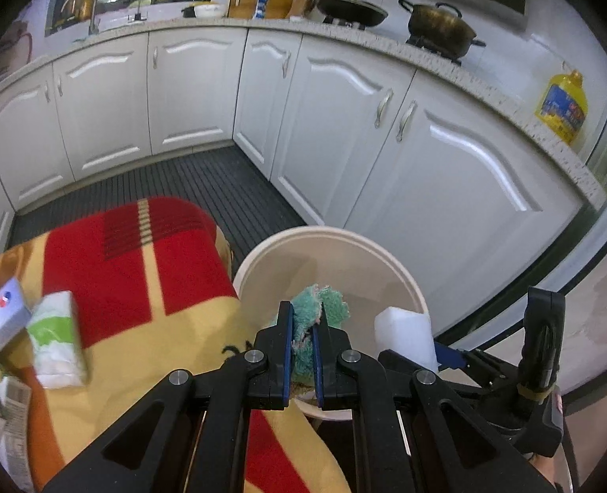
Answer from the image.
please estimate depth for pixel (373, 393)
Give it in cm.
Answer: about 6.0 cm
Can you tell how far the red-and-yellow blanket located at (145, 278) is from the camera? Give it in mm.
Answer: about 174 mm
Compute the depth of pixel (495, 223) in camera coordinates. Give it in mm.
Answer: about 377 mm
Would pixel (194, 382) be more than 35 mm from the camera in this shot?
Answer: yes
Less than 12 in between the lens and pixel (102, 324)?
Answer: yes
